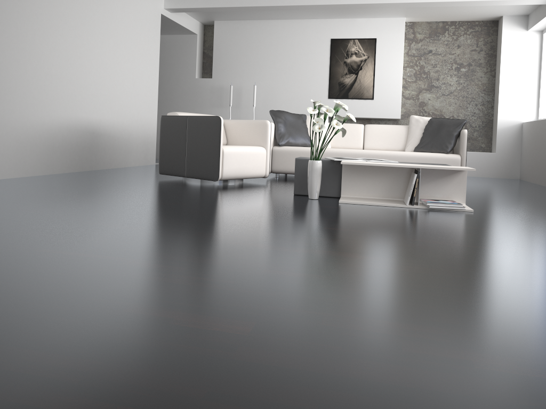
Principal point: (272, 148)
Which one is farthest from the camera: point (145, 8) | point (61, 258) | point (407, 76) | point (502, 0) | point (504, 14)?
point (407, 76)

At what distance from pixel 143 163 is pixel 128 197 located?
3400 mm

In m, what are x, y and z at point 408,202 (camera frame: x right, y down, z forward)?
(1.01, 0.40, 3.49)

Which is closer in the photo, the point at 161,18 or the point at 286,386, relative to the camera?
the point at 286,386

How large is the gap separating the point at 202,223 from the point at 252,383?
1657mm

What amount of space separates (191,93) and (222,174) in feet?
14.2

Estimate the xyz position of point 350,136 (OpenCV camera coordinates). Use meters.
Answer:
(0.98, -0.15, 5.96)

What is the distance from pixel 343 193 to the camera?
3859 mm

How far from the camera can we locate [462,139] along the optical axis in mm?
5174

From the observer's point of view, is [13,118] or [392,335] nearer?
[392,335]

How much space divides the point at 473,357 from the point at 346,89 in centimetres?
691

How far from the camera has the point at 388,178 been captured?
3787 millimetres

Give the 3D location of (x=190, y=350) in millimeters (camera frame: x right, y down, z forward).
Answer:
(-183, 448, 1041)

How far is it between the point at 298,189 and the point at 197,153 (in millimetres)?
1131

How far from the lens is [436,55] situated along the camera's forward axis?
771cm

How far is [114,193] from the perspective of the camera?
3590mm

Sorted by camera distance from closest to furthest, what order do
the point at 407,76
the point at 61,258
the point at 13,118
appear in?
the point at 61,258, the point at 13,118, the point at 407,76

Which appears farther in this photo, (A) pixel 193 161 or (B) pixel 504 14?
(B) pixel 504 14

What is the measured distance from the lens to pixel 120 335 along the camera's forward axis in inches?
43.4

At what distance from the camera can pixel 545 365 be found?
1.04 metres

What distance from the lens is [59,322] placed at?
3.80 ft

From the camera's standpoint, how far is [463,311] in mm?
1354

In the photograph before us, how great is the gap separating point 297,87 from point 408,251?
609 cm
